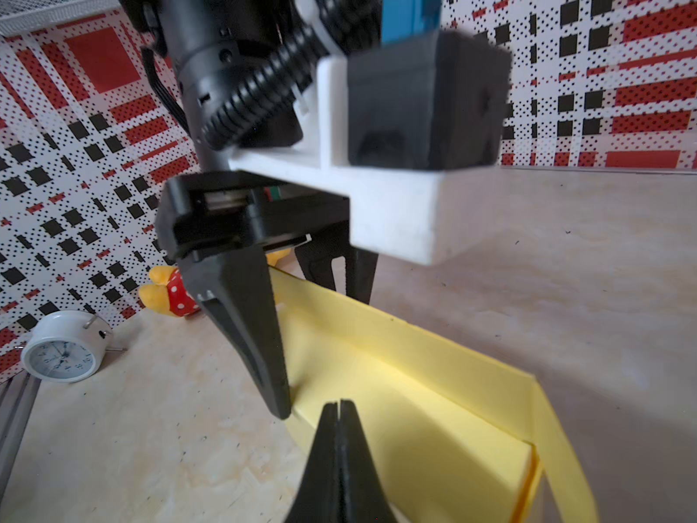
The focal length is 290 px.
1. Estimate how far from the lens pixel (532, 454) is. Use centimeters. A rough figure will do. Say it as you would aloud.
Nine centimetres.
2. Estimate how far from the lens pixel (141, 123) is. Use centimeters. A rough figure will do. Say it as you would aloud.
Forty-eight centimetres.
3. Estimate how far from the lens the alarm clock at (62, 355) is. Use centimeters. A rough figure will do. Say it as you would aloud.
Thirty-seven centimetres.
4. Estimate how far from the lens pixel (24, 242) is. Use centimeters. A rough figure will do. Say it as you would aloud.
Forty-three centimetres.
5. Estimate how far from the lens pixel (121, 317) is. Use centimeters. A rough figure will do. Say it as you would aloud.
Fifty-three centimetres.
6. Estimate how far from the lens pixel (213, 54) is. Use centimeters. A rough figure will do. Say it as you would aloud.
Twelve centimetres.
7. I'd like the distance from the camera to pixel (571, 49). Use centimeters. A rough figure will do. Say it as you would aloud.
Thirty-nine centimetres.
